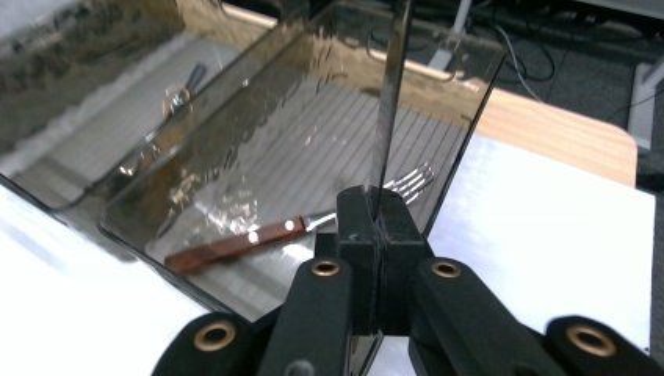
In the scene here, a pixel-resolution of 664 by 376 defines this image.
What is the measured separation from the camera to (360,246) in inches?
3.03

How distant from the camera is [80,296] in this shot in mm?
231

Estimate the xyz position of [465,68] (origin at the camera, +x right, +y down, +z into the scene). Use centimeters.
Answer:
(11.2, -10.0, 28.4)

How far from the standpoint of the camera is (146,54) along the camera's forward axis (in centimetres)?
36.0

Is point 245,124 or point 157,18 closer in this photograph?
point 245,124

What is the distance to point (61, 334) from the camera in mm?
218

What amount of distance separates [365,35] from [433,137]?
0.364 ft

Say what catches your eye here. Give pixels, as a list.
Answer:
- fork [312,227]

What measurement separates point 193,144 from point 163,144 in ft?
0.076

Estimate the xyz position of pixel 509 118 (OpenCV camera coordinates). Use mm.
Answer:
(174, -68, 332)

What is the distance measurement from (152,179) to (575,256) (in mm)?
290

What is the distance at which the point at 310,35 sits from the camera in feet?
0.956

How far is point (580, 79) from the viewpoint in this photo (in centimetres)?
137.0

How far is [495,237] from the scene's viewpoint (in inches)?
9.93

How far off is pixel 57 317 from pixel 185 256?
0.298 feet

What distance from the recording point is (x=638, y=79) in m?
1.339

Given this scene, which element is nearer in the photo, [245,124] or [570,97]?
[245,124]

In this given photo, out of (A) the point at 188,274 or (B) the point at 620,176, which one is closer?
(A) the point at 188,274
